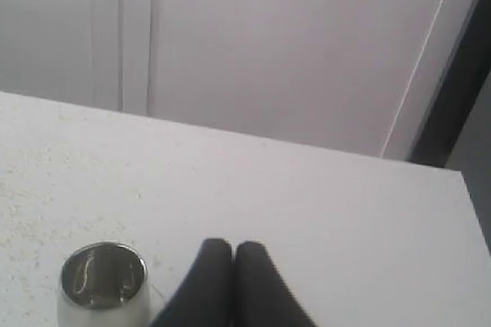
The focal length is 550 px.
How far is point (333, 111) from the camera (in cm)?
108.2
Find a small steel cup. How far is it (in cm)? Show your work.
Pixel: (102, 307)
Endpoints: (58, 301), (148, 301)
Span in pixels = 148 - 58 = 90 px
Physical span ≈ 7.5 cm
Depth = focal length * physical span / span in pixels = 550 * 7.5 / 90 = 45.8 cm
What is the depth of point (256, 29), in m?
1.000
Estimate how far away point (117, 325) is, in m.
0.456
